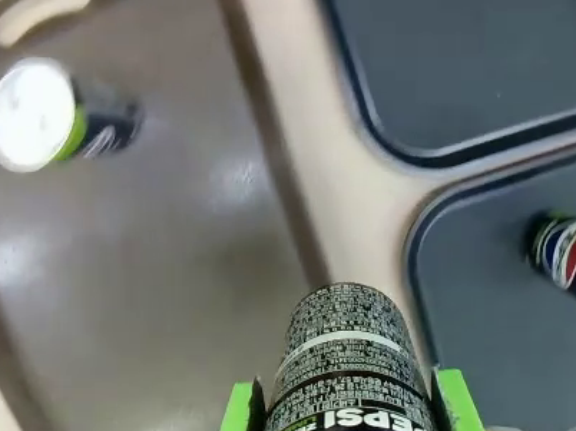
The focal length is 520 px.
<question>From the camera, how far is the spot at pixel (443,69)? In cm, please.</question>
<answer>34.5 cm</answer>
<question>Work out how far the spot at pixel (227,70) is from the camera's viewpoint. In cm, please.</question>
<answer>34.6 cm</answer>
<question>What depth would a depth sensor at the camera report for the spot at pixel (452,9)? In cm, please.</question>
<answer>33.7 cm</answer>
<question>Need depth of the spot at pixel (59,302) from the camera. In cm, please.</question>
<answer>37.6 cm</answer>
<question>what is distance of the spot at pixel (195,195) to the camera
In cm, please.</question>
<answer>36.1 cm</answer>
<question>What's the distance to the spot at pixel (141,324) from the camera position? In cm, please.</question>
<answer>37.8 cm</answer>
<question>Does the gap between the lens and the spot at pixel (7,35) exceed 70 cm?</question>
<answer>No</answer>
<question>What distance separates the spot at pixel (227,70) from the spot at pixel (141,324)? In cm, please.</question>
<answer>19.6 cm</answer>
